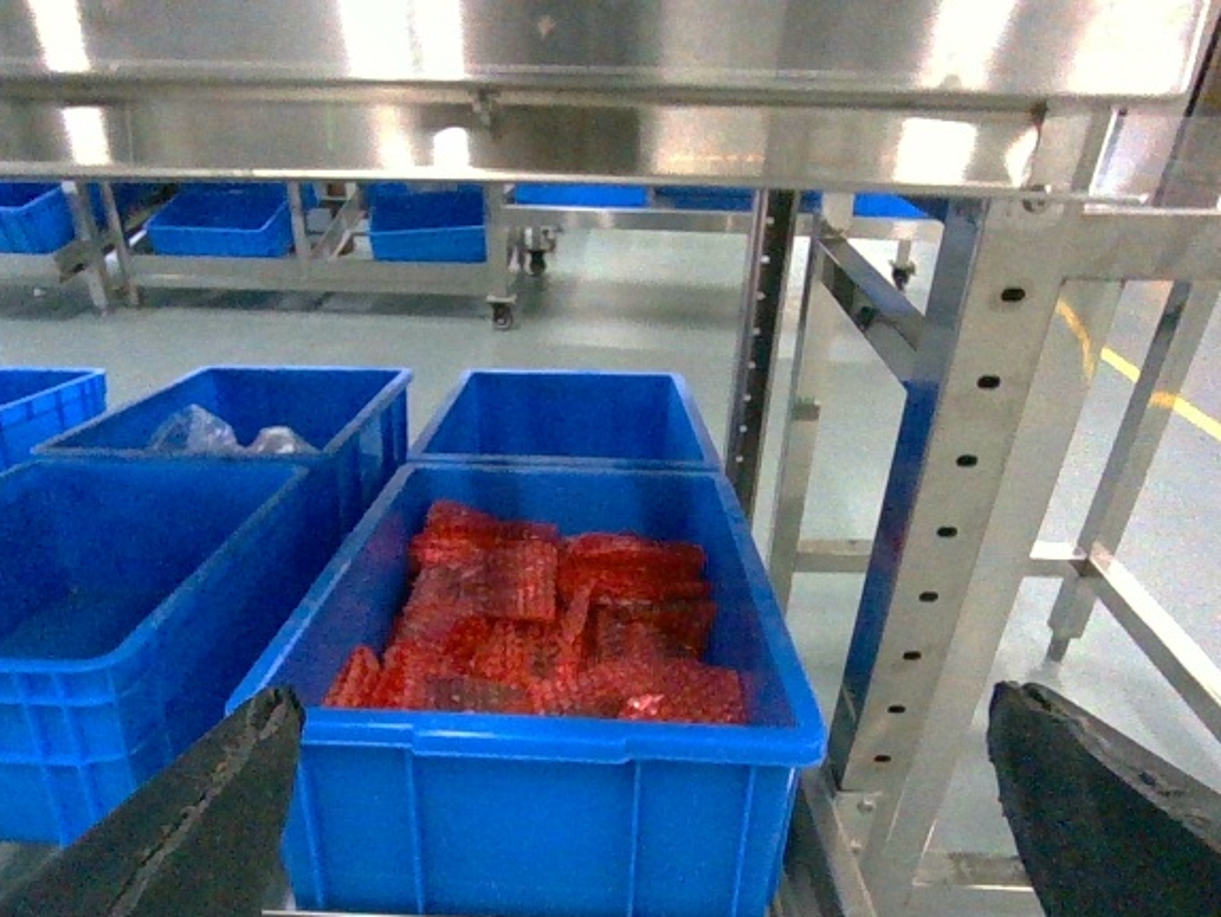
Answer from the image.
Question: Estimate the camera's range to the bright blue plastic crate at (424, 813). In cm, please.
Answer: 52.2 centimeters

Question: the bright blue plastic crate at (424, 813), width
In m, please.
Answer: 0.344 meters

